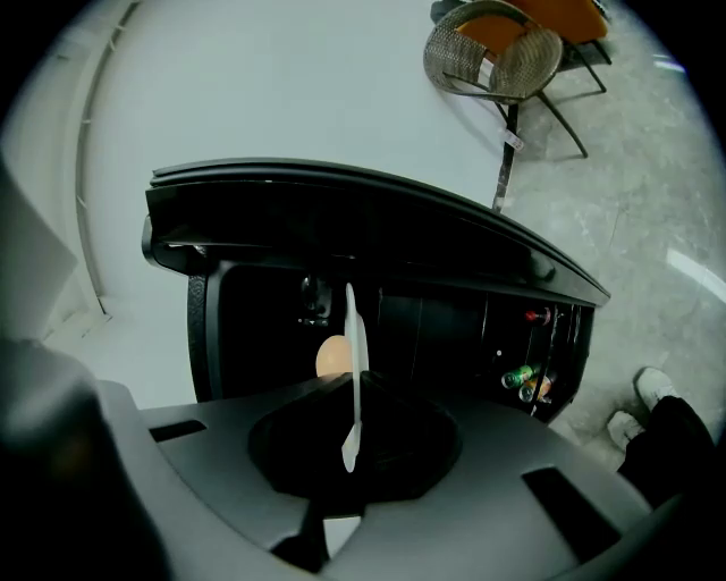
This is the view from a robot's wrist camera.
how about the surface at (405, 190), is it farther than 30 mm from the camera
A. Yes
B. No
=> A
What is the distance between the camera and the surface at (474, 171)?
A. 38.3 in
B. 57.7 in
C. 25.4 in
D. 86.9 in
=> C
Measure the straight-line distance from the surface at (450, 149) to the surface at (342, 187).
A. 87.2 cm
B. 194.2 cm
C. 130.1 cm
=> A
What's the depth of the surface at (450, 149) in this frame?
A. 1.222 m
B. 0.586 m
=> B
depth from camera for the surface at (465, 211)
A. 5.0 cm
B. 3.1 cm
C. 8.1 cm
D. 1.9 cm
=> C
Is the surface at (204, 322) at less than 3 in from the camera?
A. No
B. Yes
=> A
